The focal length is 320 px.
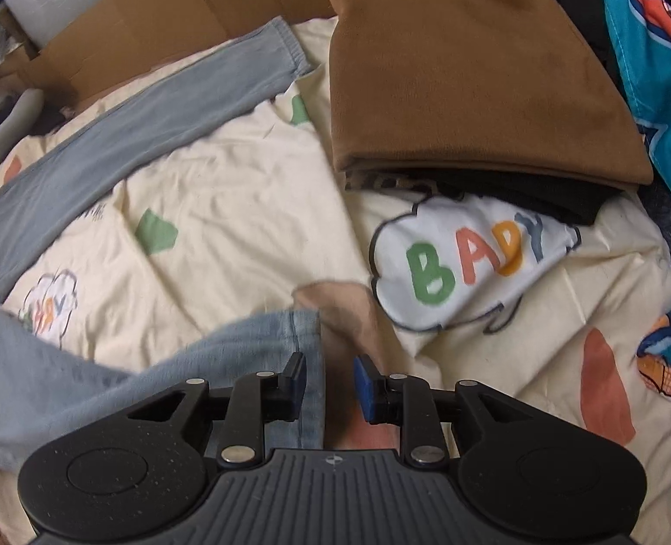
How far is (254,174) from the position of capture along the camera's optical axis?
287 mm

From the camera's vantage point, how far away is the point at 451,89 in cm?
20.1

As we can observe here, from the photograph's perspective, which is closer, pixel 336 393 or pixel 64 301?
pixel 336 393

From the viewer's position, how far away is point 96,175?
0.357 meters

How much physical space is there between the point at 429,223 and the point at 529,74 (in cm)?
16.4

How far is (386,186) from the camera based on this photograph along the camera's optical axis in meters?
0.235

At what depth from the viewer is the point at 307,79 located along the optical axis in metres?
0.314

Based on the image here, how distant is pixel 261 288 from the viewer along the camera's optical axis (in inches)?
9.29

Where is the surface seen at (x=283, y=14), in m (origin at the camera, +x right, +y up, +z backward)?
(-0.087, 0.431, -0.403)

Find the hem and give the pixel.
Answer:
[305, 333]

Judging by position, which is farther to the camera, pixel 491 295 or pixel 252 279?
pixel 252 279

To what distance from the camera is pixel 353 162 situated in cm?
21.9

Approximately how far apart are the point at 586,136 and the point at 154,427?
0.312m

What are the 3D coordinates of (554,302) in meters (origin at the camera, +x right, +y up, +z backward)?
(0.156, -0.020, -0.191)

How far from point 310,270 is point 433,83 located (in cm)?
17.1

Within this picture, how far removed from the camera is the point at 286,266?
0.241 metres

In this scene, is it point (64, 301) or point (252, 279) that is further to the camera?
point (64, 301)

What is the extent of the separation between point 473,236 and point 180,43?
0.645 metres
